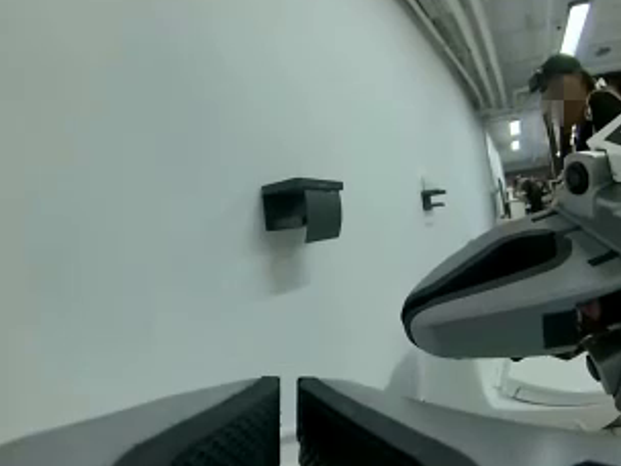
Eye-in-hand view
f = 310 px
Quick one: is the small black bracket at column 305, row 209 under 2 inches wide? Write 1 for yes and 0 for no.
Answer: 0
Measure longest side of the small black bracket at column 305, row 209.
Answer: 7.0 inches
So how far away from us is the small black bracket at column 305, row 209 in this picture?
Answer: 24.0 inches
